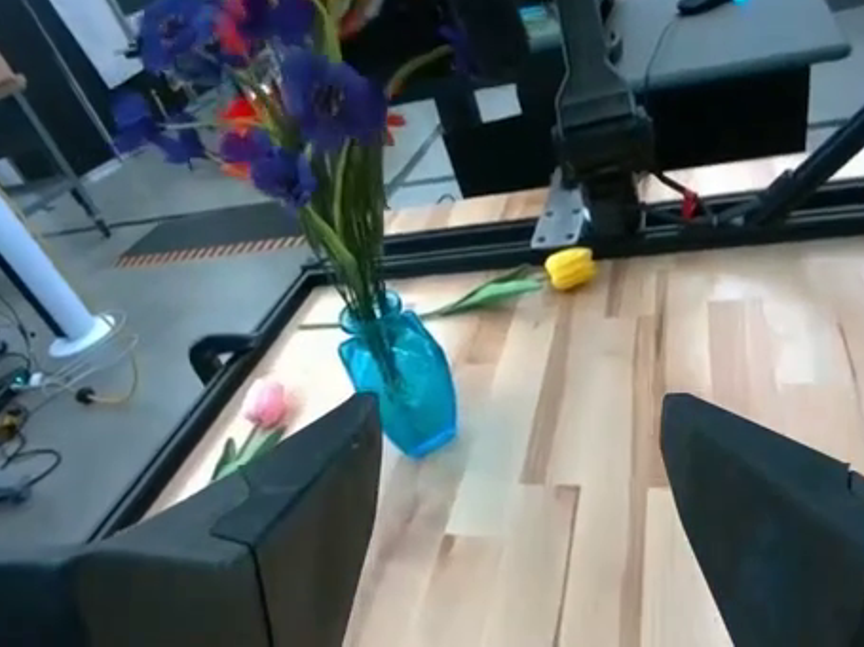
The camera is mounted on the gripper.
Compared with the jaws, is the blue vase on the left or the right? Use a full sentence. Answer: The blue vase is positioned to the gripper's left.
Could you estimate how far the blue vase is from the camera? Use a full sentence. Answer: The depth of the blue vase is 0.437 m.
